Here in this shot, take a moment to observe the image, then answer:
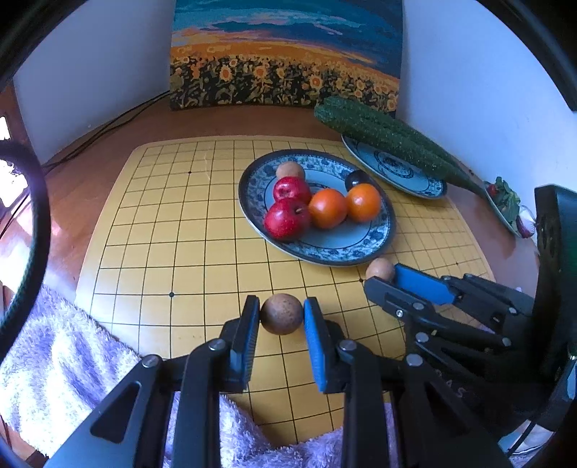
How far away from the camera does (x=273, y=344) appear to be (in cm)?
12.9

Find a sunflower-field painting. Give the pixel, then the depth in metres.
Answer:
(285, 61), 0.303 metres

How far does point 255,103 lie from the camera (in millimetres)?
346

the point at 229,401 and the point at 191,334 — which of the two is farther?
the point at 191,334

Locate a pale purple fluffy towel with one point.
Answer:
(54, 360)

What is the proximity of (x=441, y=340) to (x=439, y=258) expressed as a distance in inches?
5.98

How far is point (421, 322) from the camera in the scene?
9.3 centimetres

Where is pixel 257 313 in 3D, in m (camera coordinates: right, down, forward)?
(-0.011, 0.034, 0.106)

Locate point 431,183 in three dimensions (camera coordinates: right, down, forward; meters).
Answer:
(0.228, -0.094, 0.264)

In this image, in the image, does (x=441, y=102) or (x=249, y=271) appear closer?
(x=249, y=271)

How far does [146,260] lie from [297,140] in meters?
0.24

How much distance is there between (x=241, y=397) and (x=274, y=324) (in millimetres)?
53

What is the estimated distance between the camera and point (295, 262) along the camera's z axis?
0.17 m

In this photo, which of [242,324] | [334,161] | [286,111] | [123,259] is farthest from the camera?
[286,111]

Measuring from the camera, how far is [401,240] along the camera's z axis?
0.20 metres

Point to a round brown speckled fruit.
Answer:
(281, 314)

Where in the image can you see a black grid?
(180,234)

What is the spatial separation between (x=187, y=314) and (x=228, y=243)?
63 mm

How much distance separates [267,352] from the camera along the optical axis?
0.413 feet

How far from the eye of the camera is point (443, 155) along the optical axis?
0.25 metres

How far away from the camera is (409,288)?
0.15m
